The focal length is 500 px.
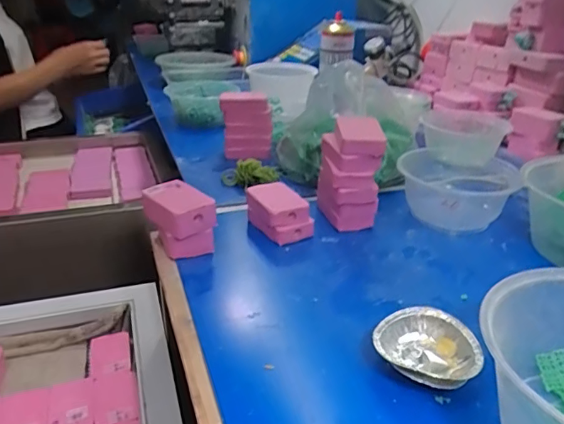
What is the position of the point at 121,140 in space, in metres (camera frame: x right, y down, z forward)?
(-0.346, -0.155, 1.077)

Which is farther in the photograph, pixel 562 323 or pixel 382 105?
pixel 382 105

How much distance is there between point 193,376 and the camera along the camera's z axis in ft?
1.152

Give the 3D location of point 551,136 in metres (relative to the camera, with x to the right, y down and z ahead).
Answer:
(0.408, -0.114, 0.755)

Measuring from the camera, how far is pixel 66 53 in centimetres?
100.7

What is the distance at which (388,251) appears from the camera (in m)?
0.508

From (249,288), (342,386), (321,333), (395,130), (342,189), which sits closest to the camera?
(342,386)

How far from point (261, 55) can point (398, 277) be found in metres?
0.829

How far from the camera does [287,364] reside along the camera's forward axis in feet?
1.187

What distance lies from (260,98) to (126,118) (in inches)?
27.47

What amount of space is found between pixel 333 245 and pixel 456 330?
0.594 feet

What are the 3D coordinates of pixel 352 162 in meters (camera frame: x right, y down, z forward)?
(0.071, -0.050, 0.505)

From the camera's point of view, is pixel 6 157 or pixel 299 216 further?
pixel 6 157

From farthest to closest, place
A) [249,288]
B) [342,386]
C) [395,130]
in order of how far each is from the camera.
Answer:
1. [395,130]
2. [249,288]
3. [342,386]

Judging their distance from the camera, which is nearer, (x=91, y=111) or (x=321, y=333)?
(x=321, y=333)

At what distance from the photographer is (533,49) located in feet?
2.605

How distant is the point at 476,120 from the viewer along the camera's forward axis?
2.637 ft

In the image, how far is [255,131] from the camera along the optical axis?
74.6 centimetres

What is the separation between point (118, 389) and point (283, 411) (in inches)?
12.01

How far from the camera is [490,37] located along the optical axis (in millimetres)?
908

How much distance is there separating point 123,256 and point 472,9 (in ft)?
2.873

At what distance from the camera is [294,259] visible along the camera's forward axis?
0.500 meters

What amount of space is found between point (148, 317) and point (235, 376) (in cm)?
33.1
